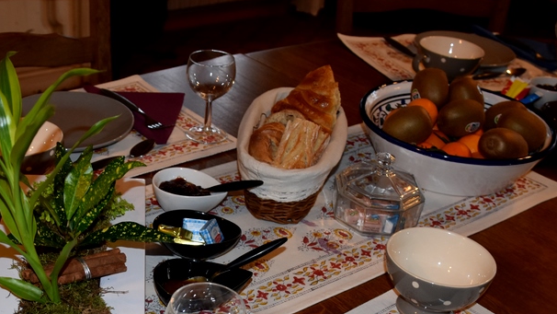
What's the real length of the bowl of fruit at pixel column 455, row 133, longest dimension?
1) 0.3m
2) 0.5m
Answer: 1
